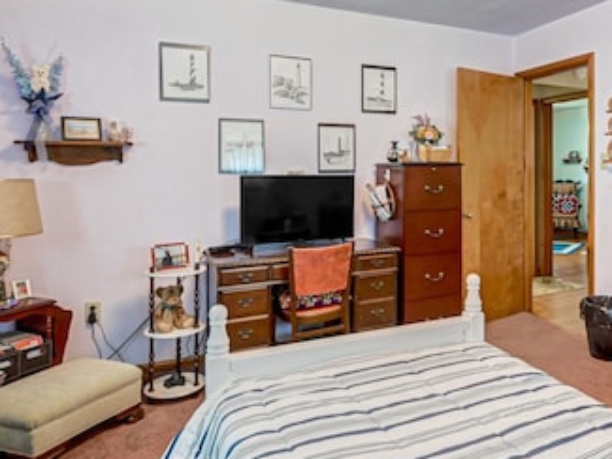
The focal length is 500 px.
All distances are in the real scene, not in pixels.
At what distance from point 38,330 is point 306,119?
2087 millimetres

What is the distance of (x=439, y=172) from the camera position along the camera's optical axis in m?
3.69

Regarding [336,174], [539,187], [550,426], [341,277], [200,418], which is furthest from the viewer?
[539,187]

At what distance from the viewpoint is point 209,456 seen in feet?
5.11

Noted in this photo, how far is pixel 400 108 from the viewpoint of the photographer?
407 cm

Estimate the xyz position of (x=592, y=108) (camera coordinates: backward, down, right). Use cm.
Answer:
(-346, -94, 219)

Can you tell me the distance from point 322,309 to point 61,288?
158 centimetres

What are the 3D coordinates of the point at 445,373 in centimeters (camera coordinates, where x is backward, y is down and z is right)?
(-167, 49, 48)

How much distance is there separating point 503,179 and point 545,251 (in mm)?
2098

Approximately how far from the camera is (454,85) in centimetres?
418

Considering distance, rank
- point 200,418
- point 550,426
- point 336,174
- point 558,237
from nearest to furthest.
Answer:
point 550,426 → point 200,418 → point 336,174 → point 558,237

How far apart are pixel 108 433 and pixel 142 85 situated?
207cm

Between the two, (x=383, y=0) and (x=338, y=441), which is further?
(x=383, y=0)

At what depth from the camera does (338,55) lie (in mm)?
3888

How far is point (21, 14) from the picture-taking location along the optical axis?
3.35 metres

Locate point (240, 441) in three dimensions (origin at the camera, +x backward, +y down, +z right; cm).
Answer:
(-139, 54, -15)

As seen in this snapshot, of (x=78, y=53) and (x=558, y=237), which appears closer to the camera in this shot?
(x=78, y=53)

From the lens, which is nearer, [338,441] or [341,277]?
[338,441]

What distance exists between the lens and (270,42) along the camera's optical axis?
3.74 metres

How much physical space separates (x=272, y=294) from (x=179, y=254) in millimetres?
619

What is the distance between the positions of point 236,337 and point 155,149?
1352 mm

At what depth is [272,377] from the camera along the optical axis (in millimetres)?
1828

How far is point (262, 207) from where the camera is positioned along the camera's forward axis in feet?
11.5
